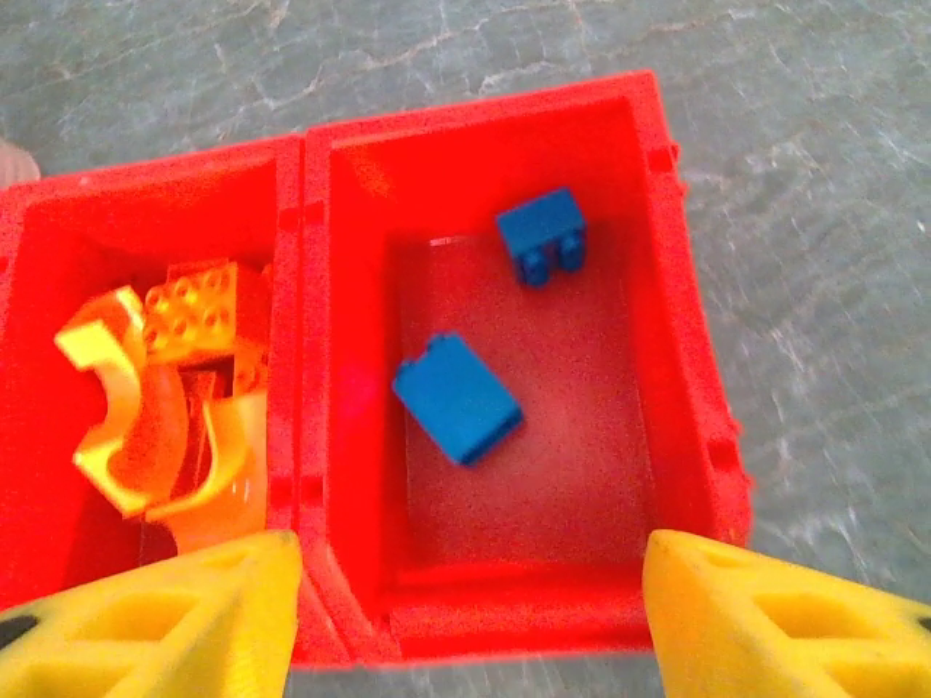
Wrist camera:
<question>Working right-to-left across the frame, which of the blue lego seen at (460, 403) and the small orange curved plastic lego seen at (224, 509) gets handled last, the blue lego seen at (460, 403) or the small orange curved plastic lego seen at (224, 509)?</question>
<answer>the small orange curved plastic lego</answer>
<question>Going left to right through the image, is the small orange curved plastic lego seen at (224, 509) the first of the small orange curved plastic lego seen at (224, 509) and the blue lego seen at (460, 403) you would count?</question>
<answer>yes</answer>
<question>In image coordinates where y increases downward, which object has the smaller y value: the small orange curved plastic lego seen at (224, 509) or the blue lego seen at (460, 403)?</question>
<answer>the blue lego</answer>
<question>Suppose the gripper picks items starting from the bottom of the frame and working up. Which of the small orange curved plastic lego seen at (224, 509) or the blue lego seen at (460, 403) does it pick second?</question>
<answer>the blue lego</answer>
